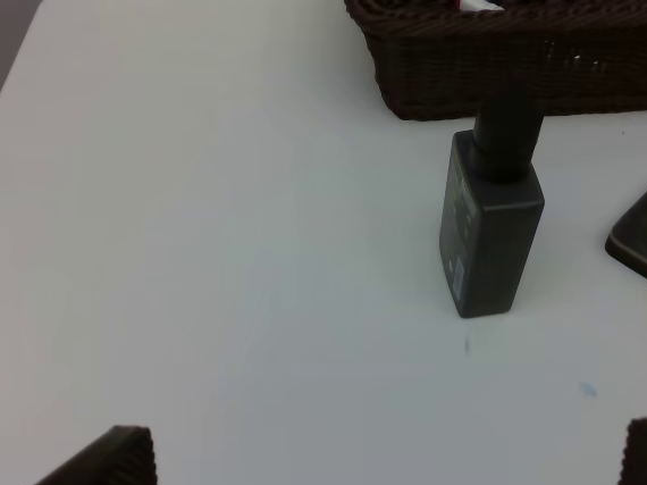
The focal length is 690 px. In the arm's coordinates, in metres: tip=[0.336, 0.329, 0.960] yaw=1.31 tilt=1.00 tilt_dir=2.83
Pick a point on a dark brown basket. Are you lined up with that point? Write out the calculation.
Dark brown basket: pixel (588, 56)
Going straight down, the gripper lands: below the image
Gap right in the image ≈ 0.160 m
Gap up in the image ≈ 0.338 m
Image right, in the arm's axes = (cos(yaw), sin(yaw)) = (cos(1.31), sin(1.31)) = (0.258, 0.966)
Image up, in the arm's axes = (-sin(yaw), cos(yaw)) = (-0.966, 0.258)
Move = gap right × image right + gap up × image up = 0.160 × (0.258, 0.966) + 0.338 × (-0.966, 0.258) = (-0.285, 0.242) m
Goal = tip + move = (0.336, 0.329) + (-0.285, 0.242) = (0.051, 0.571) m
Length of the move = √((-0.285)² + 0.242²) = 0.374 m
Lined up (within 0.02 m)? 0.374 ≥ 0.02, so no
